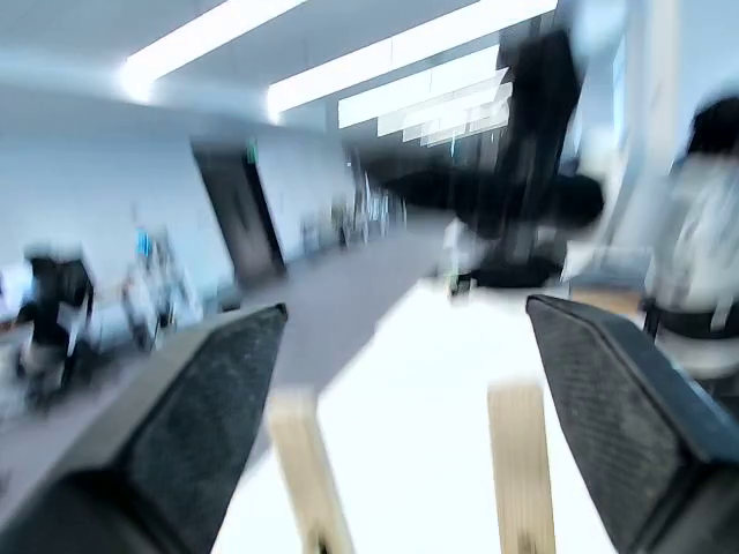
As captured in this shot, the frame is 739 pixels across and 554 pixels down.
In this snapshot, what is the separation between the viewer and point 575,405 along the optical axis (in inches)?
2.92

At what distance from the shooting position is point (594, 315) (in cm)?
7.1

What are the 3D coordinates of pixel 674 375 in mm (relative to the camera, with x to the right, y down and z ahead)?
(47, 13, 56)

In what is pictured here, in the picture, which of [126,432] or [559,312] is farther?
[559,312]

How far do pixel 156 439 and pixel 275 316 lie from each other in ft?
0.144

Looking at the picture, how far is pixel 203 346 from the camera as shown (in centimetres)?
6.3

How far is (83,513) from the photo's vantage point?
1.73 inches

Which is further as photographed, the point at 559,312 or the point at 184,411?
the point at 559,312

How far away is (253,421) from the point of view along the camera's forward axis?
0.254 ft

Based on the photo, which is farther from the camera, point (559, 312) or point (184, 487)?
point (559, 312)

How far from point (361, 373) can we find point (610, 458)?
610 millimetres

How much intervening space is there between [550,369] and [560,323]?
1.5cm

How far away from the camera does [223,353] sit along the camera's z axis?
68 mm

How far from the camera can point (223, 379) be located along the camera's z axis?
2.64 inches

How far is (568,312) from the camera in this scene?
77 mm

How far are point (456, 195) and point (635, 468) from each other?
163 millimetres

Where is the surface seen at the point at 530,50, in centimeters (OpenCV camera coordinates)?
(7.4, -12.4, 17.7)

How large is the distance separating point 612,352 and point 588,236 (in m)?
0.185

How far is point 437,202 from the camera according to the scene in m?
0.195

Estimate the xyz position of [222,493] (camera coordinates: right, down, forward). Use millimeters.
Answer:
(-30, 36, 65)
